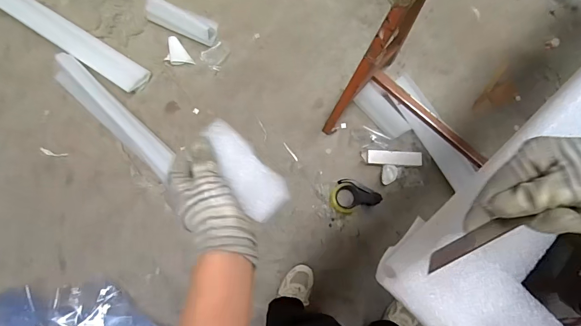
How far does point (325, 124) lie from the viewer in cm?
131.4

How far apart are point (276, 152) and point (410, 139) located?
0.470 metres

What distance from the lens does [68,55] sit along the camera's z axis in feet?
4.327

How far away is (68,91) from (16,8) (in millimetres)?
365

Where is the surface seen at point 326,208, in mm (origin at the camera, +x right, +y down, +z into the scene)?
(124, 159, 1288)

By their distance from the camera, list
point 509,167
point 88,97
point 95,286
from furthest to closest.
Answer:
1. point 88,97
2. point 95,286
3. point 509,167

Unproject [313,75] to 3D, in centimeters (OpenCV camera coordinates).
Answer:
(8.6, -32.2, 137.5)

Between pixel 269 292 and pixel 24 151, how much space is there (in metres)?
0.993

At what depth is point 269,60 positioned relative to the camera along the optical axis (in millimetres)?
1338

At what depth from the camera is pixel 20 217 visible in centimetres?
128.3

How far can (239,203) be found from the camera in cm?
35.5

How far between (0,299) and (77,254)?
0.247m

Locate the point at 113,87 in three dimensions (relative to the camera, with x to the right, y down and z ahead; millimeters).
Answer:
(-635, -273, 1337)

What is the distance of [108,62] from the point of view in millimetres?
1345

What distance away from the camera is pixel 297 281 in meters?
1.194

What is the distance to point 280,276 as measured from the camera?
123.3 centimetres

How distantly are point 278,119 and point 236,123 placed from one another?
152 millimetres

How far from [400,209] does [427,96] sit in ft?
1.456

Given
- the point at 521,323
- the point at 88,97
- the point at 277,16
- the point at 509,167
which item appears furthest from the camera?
the point at 277,16

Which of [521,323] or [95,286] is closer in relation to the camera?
[521,323]

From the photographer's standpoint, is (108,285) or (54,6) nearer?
(108,285)

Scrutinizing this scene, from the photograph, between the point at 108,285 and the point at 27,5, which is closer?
the point at 108,285
